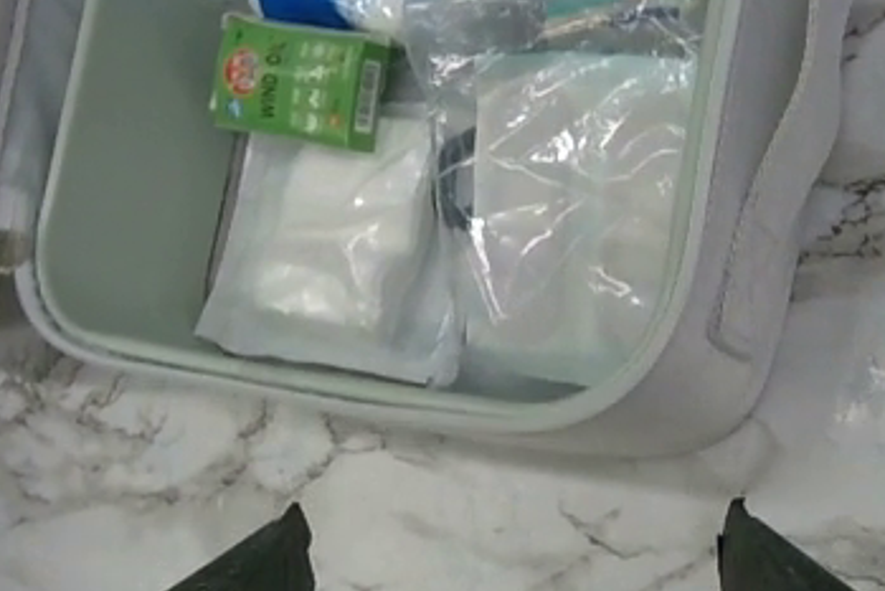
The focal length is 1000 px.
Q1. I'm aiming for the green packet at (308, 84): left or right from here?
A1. Left!

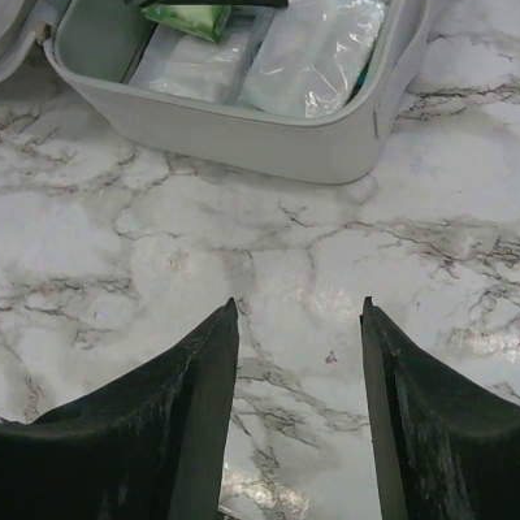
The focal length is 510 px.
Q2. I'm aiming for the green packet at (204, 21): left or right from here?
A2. Left!

